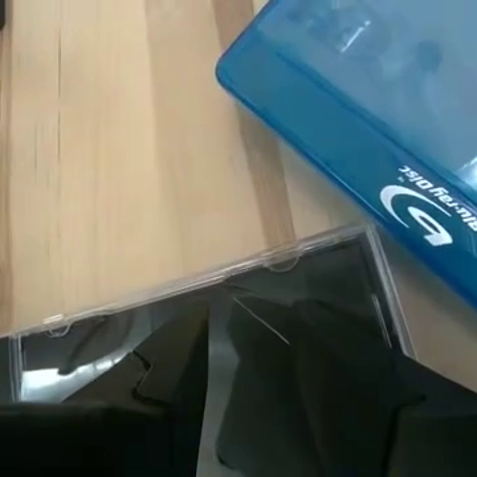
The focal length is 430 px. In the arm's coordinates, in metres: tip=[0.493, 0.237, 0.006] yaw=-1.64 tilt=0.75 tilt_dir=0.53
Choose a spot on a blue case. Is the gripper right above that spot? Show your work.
Blue case: at (452, 101)
Spot straight below the gripper: (259, 315)
Gap right in the image: about 0.050 m
Gap up in the image: about 0.046 m
Image right, in the arm's axes = (cos(yaw), sin(yaw)) = (cos(-1.64), sin(-1.64)) = (-0.069, -0.998)
Image up, in the arm's axes = (-sin(yaw), cos(yaw)) = (0.998, -0.069)
Move = gap right * image right + gap up * image up = 0.050 * (-0.069, -0.998) + 0.046 * (0.998, -0.069) = (0.042, -0.053) m
Target = tip + move = (0.493, 0.237) + (0.042, -0.053) = (0.535, 0.184) m
Length of the move = sqrt(0.042^2 + (-0.053)^2) = 0.068 m
Lined up (within 0.02 m)? 0.068 >= 0.02, so no
